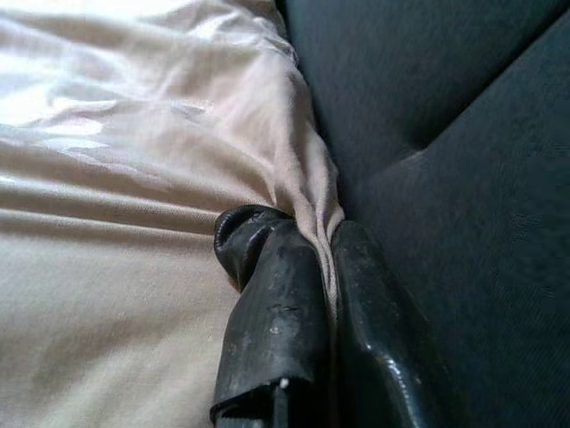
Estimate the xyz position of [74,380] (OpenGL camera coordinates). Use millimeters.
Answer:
(-47, -38, -79)

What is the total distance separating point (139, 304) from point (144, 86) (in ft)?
0.422

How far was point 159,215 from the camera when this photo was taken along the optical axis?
0.109 m

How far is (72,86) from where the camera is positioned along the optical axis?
0.577 feet

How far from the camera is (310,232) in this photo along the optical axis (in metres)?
0.082

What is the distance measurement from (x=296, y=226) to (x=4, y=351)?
71 mm

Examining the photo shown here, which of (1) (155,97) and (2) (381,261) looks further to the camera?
(1) (155,97)

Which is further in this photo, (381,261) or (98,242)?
(98,242)

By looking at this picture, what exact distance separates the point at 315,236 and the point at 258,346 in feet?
0.106

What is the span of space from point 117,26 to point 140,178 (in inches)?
5.44

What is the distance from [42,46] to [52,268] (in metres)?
0.165

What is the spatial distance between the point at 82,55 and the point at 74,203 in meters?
0.132

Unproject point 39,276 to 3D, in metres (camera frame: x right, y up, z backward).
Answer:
(-0.063, -0.017, -0.091)

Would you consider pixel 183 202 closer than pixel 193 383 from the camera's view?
No

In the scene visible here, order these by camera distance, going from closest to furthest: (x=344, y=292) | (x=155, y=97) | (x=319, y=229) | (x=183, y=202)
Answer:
1. (x=344, y=292)
2. (x=319, y=229)
3. (x=183, y=202)
4. (x=155, y=97)

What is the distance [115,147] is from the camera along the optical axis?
130 mm

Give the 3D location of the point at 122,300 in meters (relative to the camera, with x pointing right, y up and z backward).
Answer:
(-0.041, -0.023, -0.090)

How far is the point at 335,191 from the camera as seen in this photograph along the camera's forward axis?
9.9 centimetres

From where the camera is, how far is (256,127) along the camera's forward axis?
0.129 m

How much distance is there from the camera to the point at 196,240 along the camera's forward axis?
0.350 ft

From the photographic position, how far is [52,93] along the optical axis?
16.7 centimetres

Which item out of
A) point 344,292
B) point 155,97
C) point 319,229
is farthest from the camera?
point 155,97

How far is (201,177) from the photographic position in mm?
121
